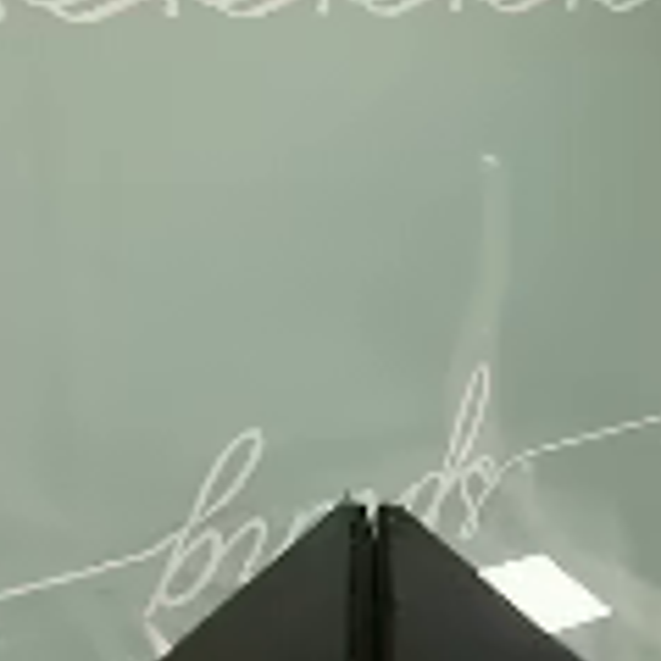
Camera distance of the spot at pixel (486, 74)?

Approximately 30.7 centimeters

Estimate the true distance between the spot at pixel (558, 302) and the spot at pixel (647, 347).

Approximately 3.6 centimeters

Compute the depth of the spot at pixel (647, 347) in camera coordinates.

Approximately 35.4 centimeters

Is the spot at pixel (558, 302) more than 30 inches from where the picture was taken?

No

